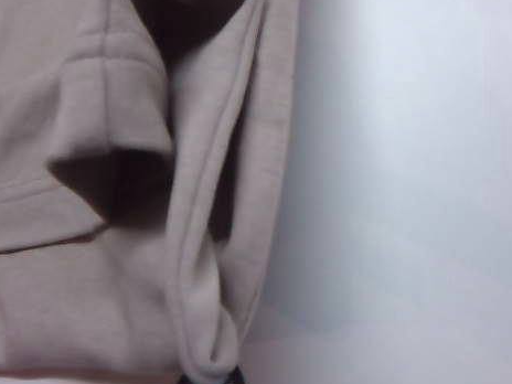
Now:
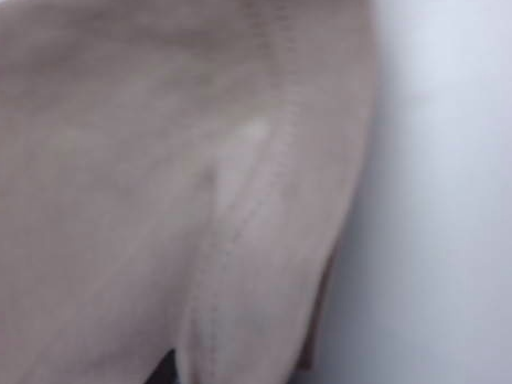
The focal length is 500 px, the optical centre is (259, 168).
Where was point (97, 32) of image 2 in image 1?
out of view
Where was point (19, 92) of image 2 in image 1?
out of view
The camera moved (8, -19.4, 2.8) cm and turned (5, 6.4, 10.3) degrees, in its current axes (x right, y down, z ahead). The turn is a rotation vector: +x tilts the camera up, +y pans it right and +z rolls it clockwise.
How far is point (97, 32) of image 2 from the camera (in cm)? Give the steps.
In image 1: out of view, so can't triangulate
Depth ≈ 12.8 cm
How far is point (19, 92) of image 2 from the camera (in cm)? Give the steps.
In image 1: out of view, so can't triangulate
Depth ≈ 13.6 cm
